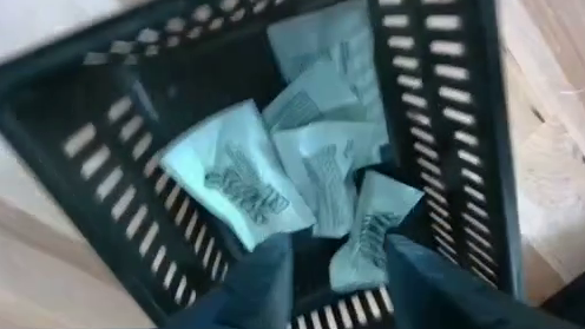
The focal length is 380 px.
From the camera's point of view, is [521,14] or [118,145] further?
[521,14]

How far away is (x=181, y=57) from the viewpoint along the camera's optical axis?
13.1 centimetres

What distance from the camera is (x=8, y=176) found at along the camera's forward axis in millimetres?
149

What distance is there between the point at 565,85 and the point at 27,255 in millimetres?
244

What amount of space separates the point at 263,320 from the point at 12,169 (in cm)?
13.1

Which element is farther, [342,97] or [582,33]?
[582,33]

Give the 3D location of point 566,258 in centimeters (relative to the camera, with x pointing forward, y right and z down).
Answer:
(21.2, 15.9, 5.5)

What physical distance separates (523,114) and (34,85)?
7.11 inches

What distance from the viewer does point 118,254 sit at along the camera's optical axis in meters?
0.107

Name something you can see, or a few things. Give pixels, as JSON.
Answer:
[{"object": "black slotted tray", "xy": [465, 111]}]

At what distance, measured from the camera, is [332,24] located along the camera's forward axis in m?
0.130

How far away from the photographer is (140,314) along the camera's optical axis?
186mm

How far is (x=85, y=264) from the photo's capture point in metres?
0.169

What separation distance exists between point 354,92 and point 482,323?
9.4 centimetres

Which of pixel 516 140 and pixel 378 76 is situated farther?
pixel 516 140

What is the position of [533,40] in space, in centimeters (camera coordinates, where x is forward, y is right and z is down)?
(15.5, 9.9, -5.1)

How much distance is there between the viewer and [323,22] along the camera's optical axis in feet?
0.425

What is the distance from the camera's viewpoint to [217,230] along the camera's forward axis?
0.513 ft
